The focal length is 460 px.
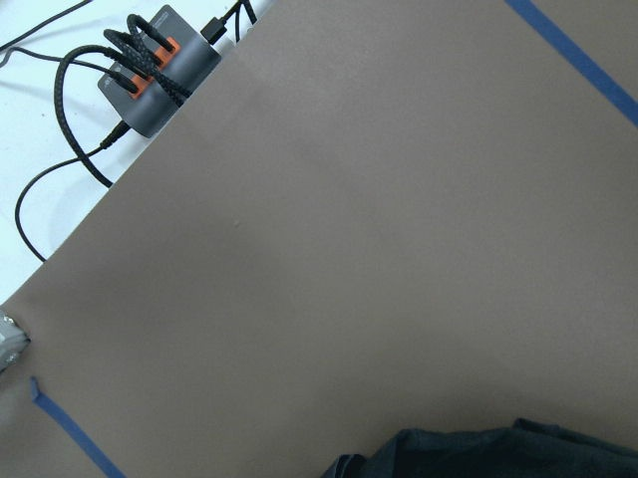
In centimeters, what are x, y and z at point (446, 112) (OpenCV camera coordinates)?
(7.6, -7.6, 28.0)

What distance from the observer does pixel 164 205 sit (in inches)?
11.88

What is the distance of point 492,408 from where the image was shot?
0.910 ft

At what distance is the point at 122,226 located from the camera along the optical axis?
305mm

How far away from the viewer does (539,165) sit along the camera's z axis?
27.6 cm

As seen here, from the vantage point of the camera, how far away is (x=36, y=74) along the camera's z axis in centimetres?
42.2

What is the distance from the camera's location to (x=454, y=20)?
0.277 m

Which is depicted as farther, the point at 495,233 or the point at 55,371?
the point at 55,371

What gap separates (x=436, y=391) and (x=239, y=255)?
0.149 m

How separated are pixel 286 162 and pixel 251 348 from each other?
0.121m

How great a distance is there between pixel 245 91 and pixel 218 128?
0.029 m

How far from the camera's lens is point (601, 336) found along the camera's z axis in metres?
0.275

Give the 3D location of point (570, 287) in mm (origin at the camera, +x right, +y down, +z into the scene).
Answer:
(150, 30, 277)

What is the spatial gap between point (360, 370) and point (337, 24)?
21.6 cm

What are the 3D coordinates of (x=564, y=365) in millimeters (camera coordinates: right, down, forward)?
(148, 78, 278)

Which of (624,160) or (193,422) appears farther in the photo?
(193,422)

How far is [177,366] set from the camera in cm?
30.1

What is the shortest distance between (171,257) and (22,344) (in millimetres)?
123

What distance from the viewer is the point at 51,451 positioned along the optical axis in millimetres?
317

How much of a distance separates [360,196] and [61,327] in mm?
220
